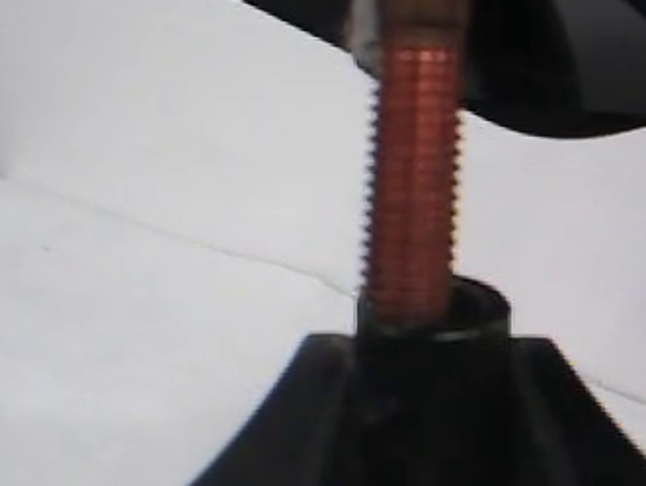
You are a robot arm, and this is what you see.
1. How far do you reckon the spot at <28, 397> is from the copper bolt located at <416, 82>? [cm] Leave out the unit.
51.7
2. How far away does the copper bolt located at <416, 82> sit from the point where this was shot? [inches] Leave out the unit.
3.6
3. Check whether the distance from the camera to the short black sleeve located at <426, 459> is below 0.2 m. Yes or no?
yes
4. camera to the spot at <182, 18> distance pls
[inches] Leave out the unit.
27.8
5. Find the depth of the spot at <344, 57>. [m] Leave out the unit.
0.686
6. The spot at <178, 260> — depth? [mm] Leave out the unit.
770
